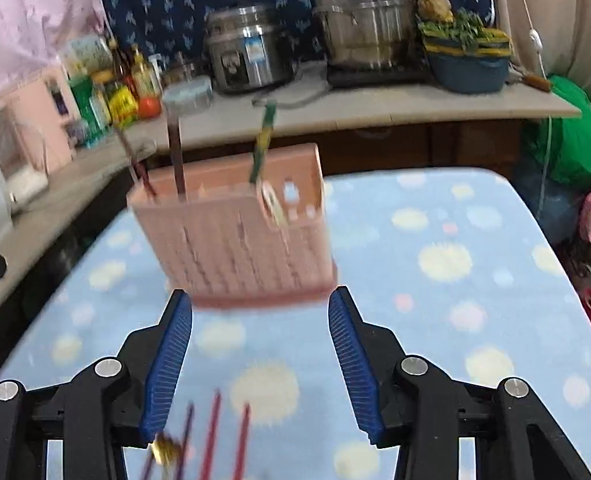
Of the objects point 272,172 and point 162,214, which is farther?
point 272,172

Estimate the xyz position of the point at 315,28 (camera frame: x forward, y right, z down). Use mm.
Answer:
(1115, 85, -745)

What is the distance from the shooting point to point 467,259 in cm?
37.9

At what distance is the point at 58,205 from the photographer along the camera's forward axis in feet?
1.82

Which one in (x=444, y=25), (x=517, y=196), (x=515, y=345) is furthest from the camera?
(x=444, y=25)

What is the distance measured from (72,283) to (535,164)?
1.14 m

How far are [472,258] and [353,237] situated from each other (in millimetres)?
152

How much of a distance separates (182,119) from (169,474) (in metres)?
0.88

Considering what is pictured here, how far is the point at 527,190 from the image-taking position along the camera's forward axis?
0.92 metres

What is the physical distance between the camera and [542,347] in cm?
26.6

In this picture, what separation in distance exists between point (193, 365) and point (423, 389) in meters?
0.31

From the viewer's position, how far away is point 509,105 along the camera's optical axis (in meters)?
0.67

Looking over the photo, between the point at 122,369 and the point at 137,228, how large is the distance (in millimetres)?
553

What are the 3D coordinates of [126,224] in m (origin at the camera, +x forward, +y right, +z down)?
(0.590, -0.300, -0.024)

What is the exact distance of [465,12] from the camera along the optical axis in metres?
0.62

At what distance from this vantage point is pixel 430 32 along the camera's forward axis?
0.71 meters

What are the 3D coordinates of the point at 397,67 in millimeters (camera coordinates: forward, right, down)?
(836, 277, -444)

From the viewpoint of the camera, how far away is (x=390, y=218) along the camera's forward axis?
18.44 inches

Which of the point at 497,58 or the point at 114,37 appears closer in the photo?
the point at 497,58

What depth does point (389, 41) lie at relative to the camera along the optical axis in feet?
2.60

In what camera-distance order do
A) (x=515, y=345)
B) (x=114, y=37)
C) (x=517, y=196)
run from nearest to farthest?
(x=515, y=345) → (x=517, y=196) → (x=114, y=37)

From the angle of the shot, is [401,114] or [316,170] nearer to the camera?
[316,170]

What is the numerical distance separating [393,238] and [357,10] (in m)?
0.63
